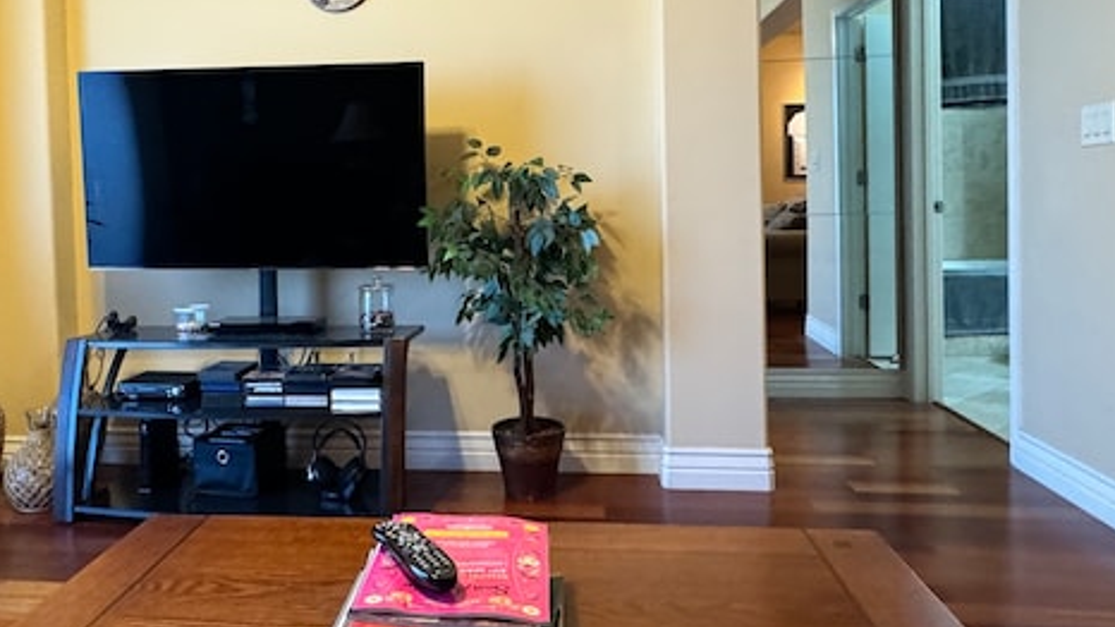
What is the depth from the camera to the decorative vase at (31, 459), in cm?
276.2
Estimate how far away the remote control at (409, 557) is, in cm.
102.5
